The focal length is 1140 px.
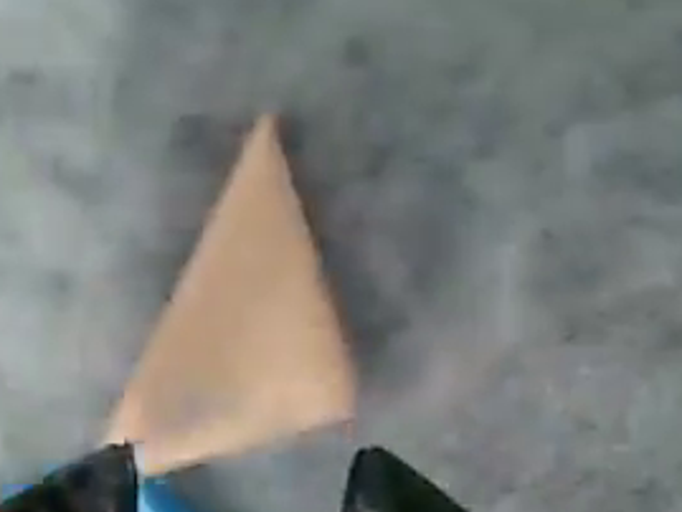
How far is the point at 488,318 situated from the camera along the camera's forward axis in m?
0.13

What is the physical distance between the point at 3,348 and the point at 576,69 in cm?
7.1

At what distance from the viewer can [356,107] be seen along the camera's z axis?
0.12 m

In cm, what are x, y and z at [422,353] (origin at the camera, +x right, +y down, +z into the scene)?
(0.9, 1.1, 13.3)

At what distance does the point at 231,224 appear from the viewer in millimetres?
124

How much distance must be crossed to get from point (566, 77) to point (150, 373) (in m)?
0.06

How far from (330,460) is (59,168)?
0.155 ft

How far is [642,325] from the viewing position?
13.3 centimetres

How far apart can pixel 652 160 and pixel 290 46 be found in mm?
40

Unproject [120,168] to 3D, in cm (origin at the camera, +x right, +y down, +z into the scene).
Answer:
(-2.4, -1.0, 12.3)

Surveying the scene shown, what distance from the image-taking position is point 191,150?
123mm

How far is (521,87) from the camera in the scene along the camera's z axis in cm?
12.2

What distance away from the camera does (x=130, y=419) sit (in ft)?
0.43

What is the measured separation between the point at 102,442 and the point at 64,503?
0.079 ft

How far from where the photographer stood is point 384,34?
0.392 ft

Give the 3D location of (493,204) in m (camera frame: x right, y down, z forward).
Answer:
(0.016, -0.006, 0.127)

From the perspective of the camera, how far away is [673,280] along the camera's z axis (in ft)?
0.43

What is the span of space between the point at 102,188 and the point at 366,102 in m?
0.03
